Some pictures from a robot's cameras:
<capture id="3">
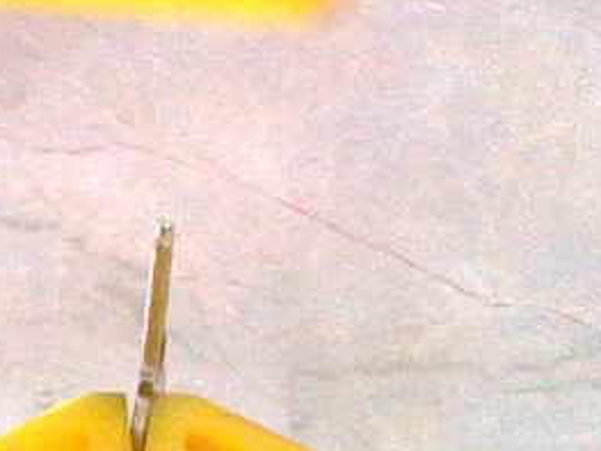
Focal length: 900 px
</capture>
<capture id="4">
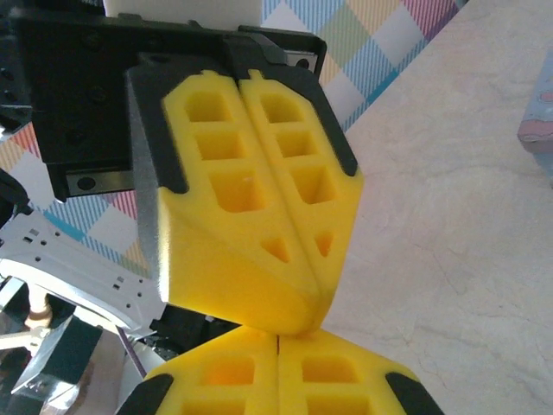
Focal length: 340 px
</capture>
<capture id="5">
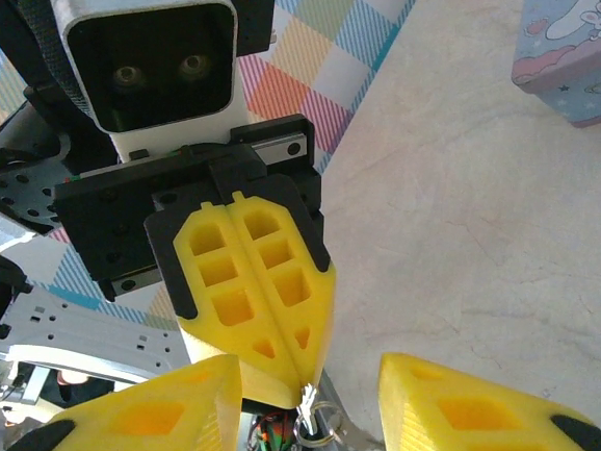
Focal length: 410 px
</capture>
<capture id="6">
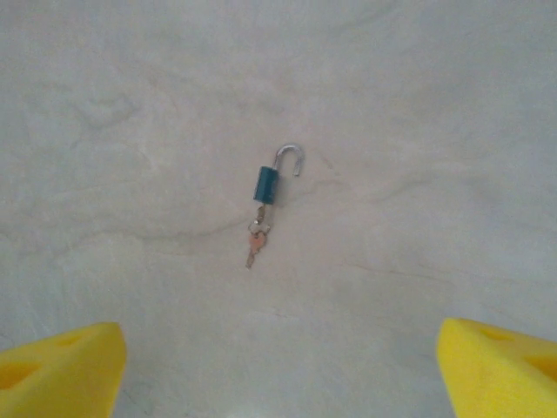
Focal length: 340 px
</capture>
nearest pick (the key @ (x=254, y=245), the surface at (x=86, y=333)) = the surface at (x=86, y=333)
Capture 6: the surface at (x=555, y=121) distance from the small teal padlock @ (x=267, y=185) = 18.4 centimetres
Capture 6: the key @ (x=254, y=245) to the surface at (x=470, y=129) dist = 16.8 centimetres
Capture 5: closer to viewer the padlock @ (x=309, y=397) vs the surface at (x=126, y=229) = the padlock @ (x=309, y=397)
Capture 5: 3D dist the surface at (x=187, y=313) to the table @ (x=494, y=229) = 32.2 centimetres
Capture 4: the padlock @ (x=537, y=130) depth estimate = 27.2 centimetres
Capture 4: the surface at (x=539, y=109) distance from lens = 28.3 centimetres
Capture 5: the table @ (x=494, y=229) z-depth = 36.2 centimetres
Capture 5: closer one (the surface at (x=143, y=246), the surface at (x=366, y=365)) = the surface at (x=143, y=246)
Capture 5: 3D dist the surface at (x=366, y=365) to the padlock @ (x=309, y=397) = 35.4 centimetres
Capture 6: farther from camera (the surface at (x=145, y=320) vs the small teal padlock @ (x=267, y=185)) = the surface at (x=145, y=320)
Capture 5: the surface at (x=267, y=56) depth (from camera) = 69.9 centimetres
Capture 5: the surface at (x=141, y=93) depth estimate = 11.5 centimetres
